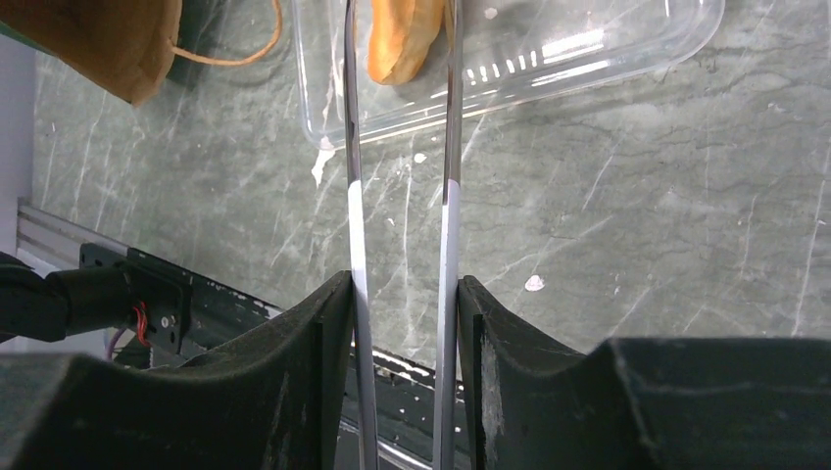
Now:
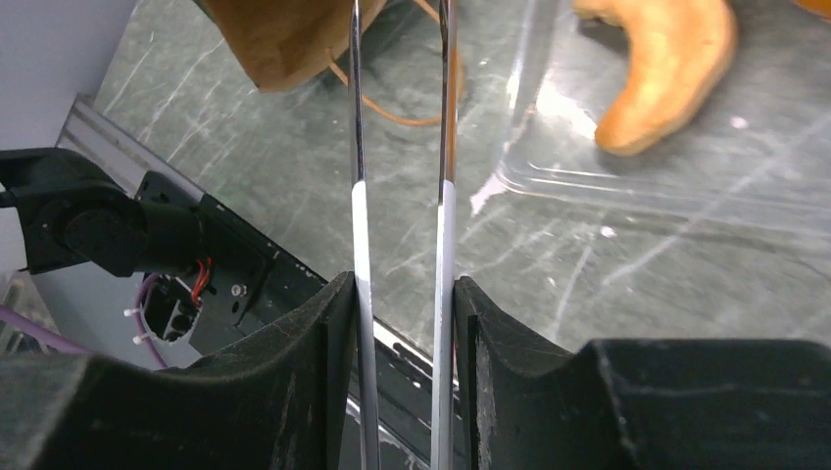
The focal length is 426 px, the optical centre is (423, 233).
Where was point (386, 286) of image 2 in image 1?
[274, 275]
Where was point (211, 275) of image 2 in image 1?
[148, 317]
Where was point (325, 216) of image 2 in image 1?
[216, 232]
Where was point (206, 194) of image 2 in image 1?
[129, 248]
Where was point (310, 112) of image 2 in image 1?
[179, 144]
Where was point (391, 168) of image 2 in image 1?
[249, 169]
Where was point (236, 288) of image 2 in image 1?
[165, 320]
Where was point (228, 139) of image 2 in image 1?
[131, 193]
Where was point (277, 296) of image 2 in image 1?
[204, 315]
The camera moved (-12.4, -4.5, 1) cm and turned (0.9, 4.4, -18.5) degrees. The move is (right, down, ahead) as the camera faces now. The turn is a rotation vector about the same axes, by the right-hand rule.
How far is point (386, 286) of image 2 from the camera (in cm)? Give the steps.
Match in image 1: (274, 275)
Lens distortion: small
Corrected for the turn = (274, 275) rotated by (-0.9, -4.4, 18.5) degrees = (230, 227)
Shift in x = 230 - 386 = -156 px
Pixels from centre = 230 - 423 = -193 px
Depth = (focal length · move right - pixels from centre · move ahead) / shift = (426 · (-12.4) - (-193) · 1) / (-156) = (-5282.4 - (-193)) / (-156) = -5089.4 / (-156) = 32.6 cm
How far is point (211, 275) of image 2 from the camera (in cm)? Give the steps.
Match in image 1: (148, 317)
Lens distortion: small
Corrected for the turn = (148, 317) rotated by (-0.9, -4.4, 18.5) degrees = (84, 226)
Shift in x = 84 - 211 = -127 px
Pixels from centre = 84 - 423 = -339 px
Depth = (focal length · move right - pixels from centre · move ahead) / shift = (426 · (-12.4) - (-339) · 1) / (-127) = (-5282.4 - (-339)) / (-127) = -4943.4 / (-127) = 38.9 cm
